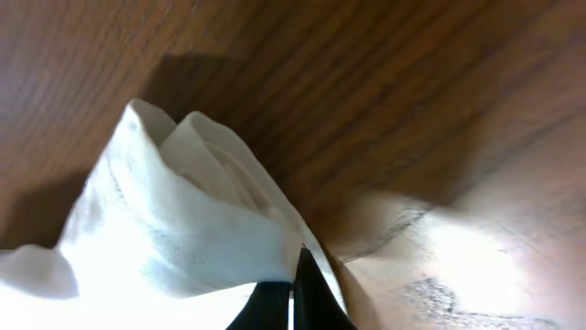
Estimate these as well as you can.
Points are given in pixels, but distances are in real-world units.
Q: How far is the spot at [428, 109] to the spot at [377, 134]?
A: Best guess: 14 mm.
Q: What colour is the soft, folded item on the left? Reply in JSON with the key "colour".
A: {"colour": "white"}
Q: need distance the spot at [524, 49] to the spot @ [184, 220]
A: Approximately 86 mm.
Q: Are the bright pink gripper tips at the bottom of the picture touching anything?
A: The gripper tips at the bottom are black, not pink, and they are right up against the folded item.
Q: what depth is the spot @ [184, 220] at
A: Close to 74 mm.
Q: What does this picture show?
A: A blurry close-up of a white, folded or crumpled item on a shiny brown wood-grain surface, with dark gripper tips at the bottom edge.
